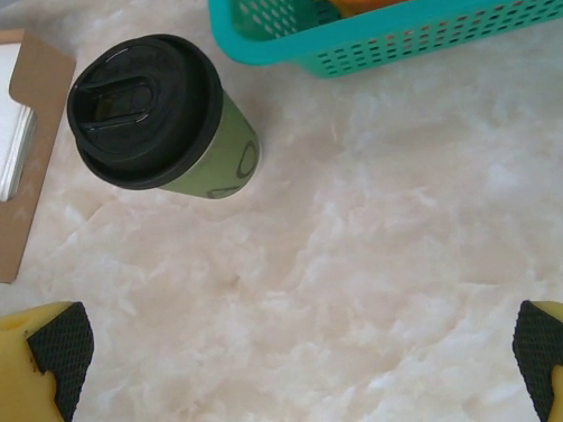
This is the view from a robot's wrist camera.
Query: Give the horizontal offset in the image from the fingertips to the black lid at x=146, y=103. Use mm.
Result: Left: 81 mm.
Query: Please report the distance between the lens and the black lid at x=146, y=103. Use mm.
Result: About 228 mm.
